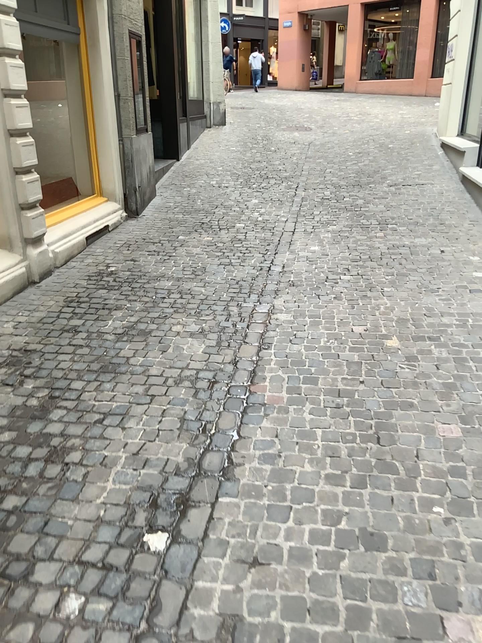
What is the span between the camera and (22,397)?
2906 millimetres

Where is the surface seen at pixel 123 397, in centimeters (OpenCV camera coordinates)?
(-64, 45, 290)

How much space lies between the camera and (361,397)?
2.87 m

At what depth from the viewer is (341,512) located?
208cm

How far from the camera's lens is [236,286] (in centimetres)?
447

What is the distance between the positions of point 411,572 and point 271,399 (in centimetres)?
122

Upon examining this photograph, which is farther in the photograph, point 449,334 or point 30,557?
point 449,334

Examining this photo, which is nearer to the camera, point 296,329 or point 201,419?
point 201,419

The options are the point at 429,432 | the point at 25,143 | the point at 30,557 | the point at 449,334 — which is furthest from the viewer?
the point at 25,143

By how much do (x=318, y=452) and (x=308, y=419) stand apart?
0.27 meters

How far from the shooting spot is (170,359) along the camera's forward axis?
3.31m

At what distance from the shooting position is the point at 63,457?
242cm

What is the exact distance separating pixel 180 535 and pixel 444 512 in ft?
3.33

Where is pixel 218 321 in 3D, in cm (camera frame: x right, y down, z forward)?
(-15, 5, 384)

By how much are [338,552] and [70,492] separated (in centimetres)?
110

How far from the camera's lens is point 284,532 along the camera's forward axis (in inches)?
78.6

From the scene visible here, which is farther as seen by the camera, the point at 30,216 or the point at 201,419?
the point at 30,216

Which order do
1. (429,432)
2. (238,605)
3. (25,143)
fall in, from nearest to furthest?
(238,605) < (429,432) < (25,143)

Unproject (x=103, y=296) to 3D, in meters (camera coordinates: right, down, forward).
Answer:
(-1.08, -0.14, 4.23)

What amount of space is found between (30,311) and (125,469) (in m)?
2.07

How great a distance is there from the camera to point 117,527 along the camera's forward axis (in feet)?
6.68

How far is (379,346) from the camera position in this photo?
3420mm

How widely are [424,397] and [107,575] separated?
5.96 feet
